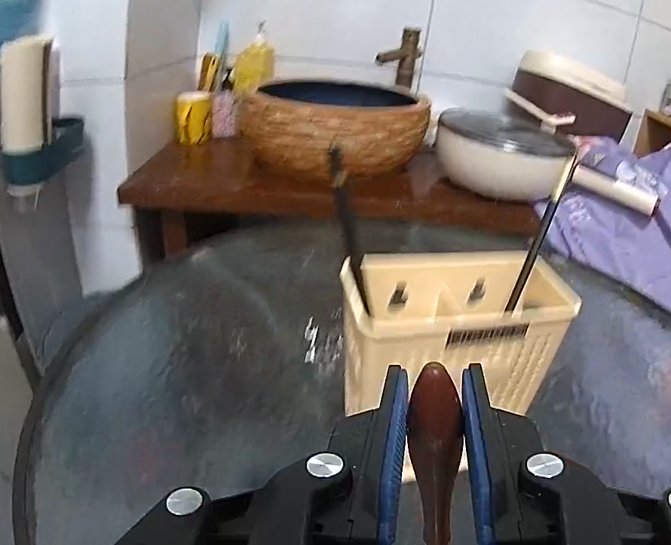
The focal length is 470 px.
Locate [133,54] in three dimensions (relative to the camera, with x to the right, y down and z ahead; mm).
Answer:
(-406, -397, 752)

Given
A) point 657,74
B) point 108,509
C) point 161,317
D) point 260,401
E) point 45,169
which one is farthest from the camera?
point 657,74

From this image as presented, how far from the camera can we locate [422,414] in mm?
112

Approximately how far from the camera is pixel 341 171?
27.1 centimetres

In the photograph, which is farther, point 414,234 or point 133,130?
point 133,130

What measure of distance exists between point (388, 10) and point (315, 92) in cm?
28.3

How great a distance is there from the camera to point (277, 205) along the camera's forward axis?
0.79 m

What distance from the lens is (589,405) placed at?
390 mm

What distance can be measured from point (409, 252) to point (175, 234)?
464 millimetres

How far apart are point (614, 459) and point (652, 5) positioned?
4.195 ft

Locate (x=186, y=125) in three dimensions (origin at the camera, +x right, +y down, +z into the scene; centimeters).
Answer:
(-35.7, -32.9, 99.9)

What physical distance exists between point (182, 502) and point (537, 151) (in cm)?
81.2

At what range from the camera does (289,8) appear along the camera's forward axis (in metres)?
1.02

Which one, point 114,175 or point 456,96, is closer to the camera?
point 114,175

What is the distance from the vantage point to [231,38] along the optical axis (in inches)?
41.94

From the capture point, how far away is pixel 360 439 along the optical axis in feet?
0.29

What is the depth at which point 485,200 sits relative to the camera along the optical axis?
833 mm

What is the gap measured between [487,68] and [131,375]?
109.0cm

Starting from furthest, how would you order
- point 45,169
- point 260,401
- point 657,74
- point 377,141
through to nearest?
point 657,74
point 377,141
point 45,169
point 260,401

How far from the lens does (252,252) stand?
619mm

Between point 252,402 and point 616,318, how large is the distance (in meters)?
0.46

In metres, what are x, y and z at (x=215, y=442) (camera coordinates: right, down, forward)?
(-0.103, 0.136, 0.352)

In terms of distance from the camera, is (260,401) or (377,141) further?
(377,141)
